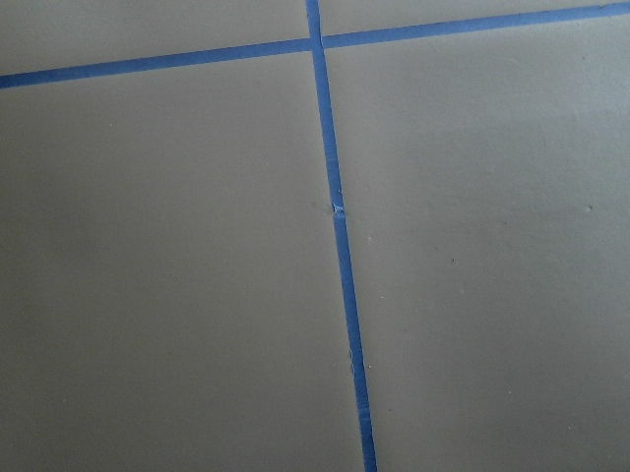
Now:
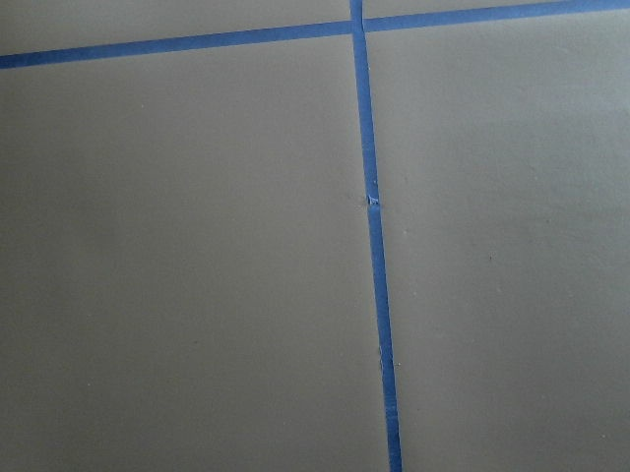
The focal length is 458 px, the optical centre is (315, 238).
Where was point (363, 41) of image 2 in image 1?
[322, 57]
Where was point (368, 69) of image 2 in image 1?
[328, 83]
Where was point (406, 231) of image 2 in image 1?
[370, 237]
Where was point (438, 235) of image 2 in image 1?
[402, 240]
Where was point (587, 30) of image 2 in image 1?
[533, 42]
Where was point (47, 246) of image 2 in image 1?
[20, 264]
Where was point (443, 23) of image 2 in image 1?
[397, 38]
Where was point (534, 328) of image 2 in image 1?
[497, 326]
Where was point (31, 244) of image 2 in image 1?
[4, 263]
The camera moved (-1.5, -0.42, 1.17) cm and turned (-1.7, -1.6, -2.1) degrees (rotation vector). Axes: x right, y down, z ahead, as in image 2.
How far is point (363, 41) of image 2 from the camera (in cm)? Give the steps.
Match in image 1: (322, 57)
Lens distortion: small
With the camera's turn undone = (322, 57) rotated by (1.7, 1.6, 2.1) degrees = (342, 42)
Shift in x = 342 - 363 = -21 px
Pixels from centre = 342 - 315 = 27 px
Depth = (focal length · move right - pixels from centre · move ahead) / shift = (458 · (-1.5) - 27 · 1.17) / (-21) = (-687 - 31.59) / (-21) = -718.59 / (-21) = 34.2 cm
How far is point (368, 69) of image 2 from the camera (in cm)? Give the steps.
Match in image 1: (328, 83)
Lens distortion: small
With the camera's turn undone = (328, 83) rotated by (1.7, 1.6, 2.1) degrees = (347, 68)
Shift in x = 347 - 368 = -21 px
Pixels from centre = 347 - 315 = 32 px
Depth = (focal length · move right - pixels from centre · move ahead) / shift = (458 · (-1.5) - 32 · 1.17) / (-21) = (-687 - 37.44) / (-21) = -724.44 / (-21) = 34.5 cm
